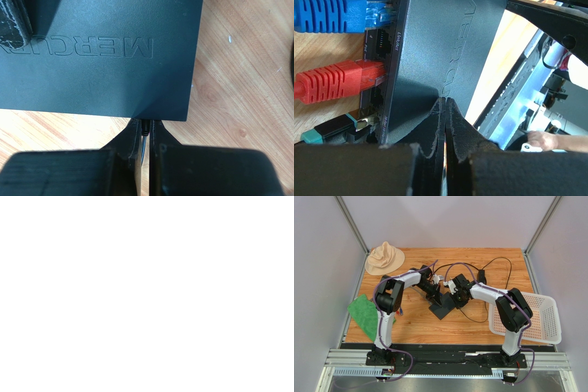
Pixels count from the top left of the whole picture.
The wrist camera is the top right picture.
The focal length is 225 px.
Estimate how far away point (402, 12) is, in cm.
9.2
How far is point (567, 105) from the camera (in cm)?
474.0
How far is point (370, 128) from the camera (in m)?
0.115
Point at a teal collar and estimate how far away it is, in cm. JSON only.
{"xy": [313, 136], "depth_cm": 9.1}
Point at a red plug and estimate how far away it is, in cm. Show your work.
Position in the image: (339, 82)
Edges: (298, 73), (306, 104)
Size in pixels = √((306 - 298)² + (104 - 73)²) = 32 px
Real size ≈ 1.2 cm
Depth = focal length × real size / size in pixels = 225 × 1.2 / 32 = 8.4 cm
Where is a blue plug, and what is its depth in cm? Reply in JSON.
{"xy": [334, 12], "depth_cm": 7.4}
